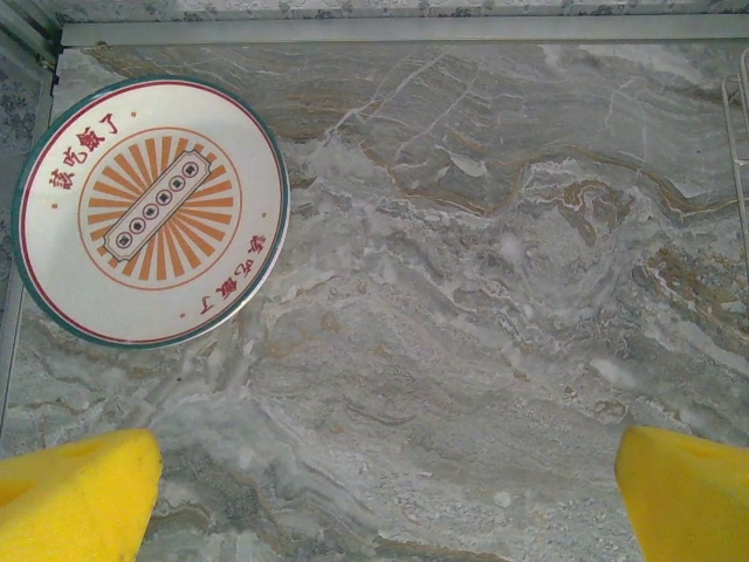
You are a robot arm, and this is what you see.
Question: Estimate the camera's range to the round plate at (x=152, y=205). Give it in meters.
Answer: 0.339 m

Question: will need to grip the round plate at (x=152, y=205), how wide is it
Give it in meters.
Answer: 0.200 m

